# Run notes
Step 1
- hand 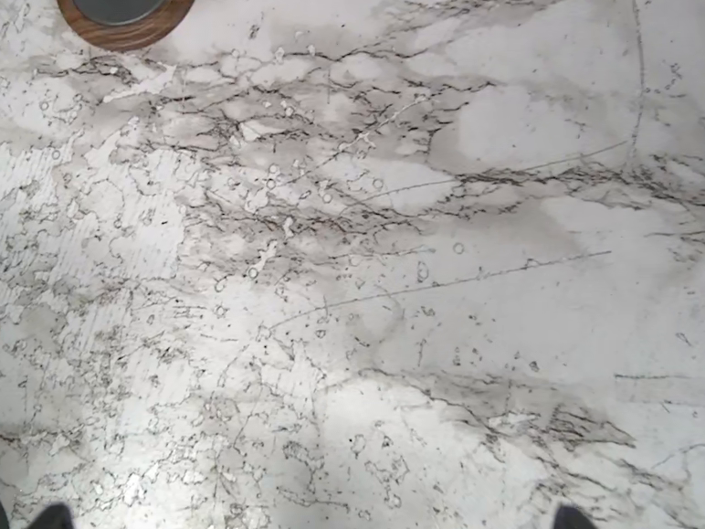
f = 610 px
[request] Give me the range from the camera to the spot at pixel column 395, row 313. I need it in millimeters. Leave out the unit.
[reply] 333
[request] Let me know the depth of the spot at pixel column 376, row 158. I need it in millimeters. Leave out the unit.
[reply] 341
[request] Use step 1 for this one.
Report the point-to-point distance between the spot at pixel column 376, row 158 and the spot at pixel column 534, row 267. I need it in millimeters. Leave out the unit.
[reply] 100
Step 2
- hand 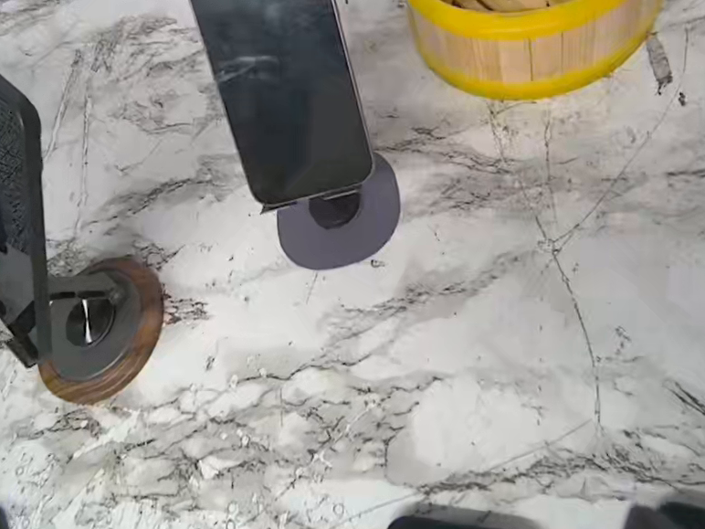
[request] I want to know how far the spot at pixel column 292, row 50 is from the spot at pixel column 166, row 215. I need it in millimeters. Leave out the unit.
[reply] 191
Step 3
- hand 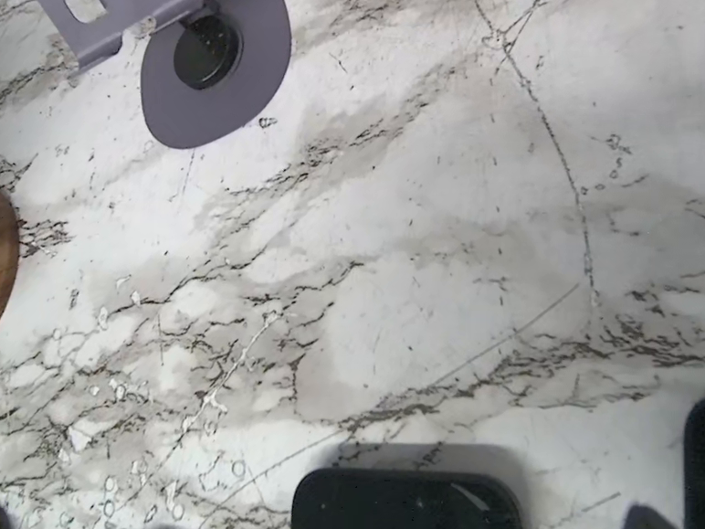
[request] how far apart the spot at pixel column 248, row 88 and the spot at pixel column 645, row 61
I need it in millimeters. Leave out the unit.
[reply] 157
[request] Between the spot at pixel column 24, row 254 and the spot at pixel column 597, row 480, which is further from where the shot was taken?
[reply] spot at pixel column 24, row 254
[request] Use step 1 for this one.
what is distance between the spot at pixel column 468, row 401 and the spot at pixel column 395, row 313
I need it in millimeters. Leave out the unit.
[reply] 55
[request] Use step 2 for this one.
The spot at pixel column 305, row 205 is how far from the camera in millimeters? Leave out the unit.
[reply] 413
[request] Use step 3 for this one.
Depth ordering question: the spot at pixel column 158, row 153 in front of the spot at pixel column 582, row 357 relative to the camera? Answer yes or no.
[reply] No
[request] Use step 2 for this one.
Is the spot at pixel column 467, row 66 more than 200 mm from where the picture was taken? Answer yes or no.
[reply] Yes
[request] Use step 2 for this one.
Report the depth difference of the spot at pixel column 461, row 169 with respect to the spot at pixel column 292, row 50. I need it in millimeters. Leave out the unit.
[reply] 84
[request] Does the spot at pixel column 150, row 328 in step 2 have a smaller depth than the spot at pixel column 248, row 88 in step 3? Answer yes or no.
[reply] No
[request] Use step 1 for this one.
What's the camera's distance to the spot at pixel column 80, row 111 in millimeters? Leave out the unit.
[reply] 363
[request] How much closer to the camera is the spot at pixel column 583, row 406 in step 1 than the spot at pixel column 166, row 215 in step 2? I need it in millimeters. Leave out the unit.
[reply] 129
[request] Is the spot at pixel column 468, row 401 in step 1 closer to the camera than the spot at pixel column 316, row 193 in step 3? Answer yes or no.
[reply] No
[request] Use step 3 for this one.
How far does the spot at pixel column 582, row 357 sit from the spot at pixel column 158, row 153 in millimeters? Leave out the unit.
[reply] 198
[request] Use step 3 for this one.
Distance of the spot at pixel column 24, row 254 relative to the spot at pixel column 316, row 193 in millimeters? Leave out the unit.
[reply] 164
